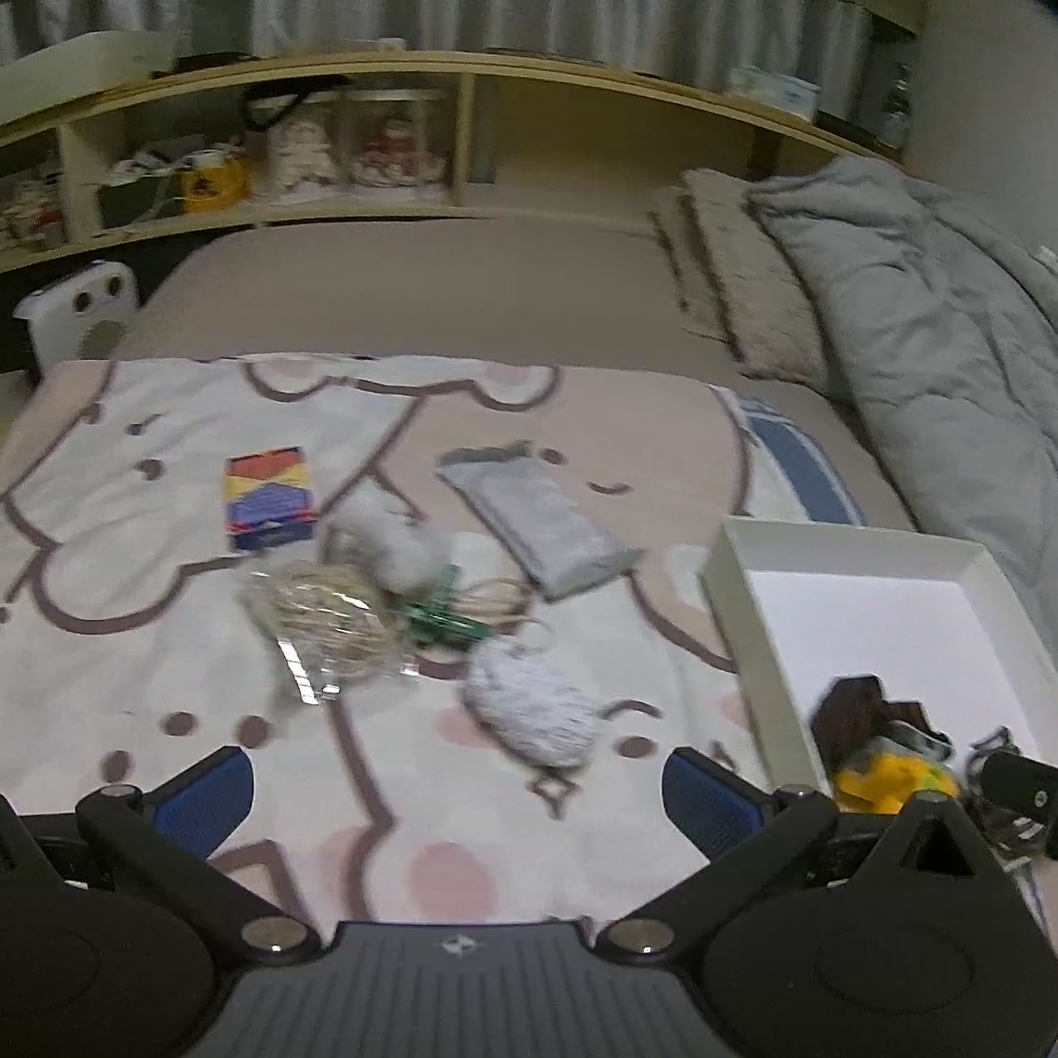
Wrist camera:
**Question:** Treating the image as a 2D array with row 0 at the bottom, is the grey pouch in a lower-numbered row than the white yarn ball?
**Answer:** No.

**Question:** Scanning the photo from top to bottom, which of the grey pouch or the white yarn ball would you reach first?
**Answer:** The grey pouch.

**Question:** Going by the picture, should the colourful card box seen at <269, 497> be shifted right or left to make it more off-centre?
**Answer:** Left.

